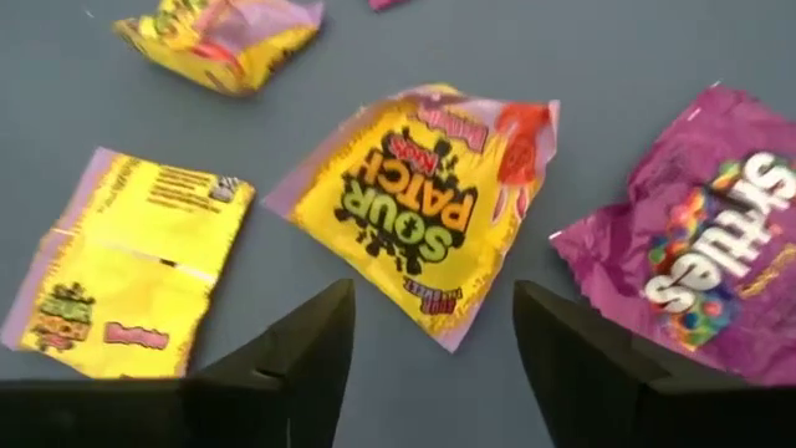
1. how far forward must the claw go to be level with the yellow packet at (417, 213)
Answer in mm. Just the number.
11
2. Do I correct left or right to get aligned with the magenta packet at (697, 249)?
right
